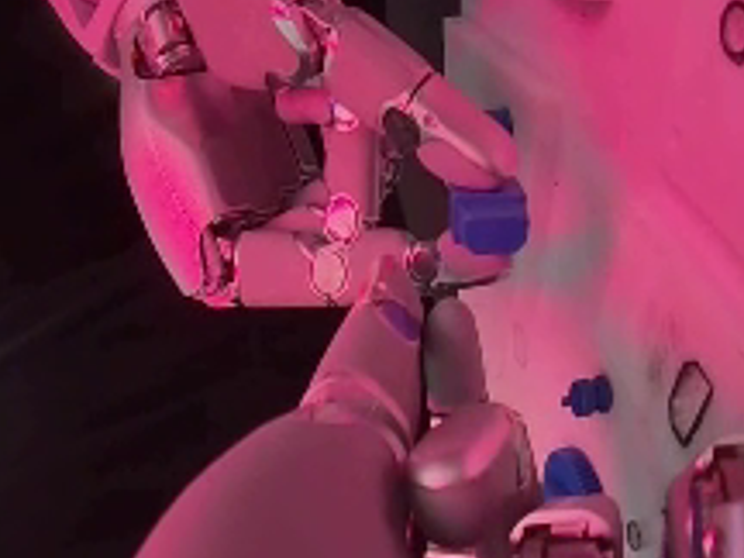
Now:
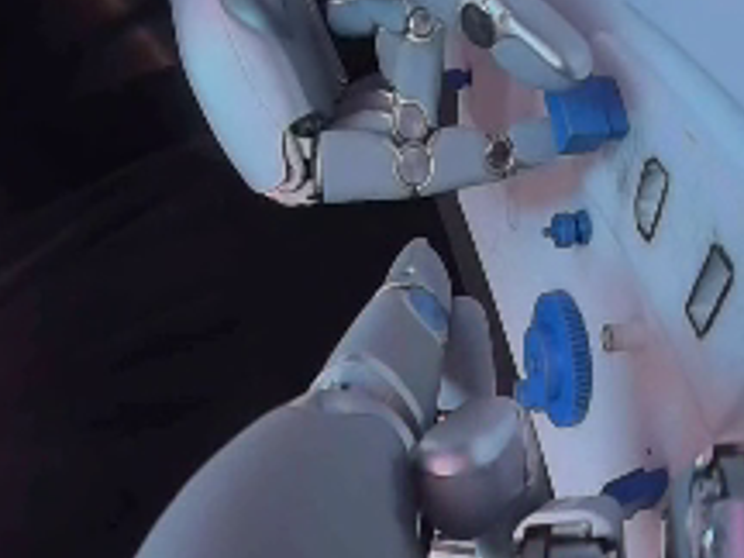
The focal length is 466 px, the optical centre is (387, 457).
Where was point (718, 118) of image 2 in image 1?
out of view
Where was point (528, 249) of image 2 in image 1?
[542, 399]
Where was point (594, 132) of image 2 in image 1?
moved
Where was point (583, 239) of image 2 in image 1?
[603, 407]
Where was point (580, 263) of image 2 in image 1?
[599, 430]
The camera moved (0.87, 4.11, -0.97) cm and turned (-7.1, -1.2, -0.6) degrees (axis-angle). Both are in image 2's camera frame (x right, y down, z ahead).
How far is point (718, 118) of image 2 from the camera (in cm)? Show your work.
Same point in image 1: out of view, so can't triangulate
Depth by eye ≈ 9.5 cm
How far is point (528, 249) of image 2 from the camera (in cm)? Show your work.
Same point in image 1: (542, 399)
Lens distortion: too large to triangulate
Depth by eye ≈ 26.8 cm
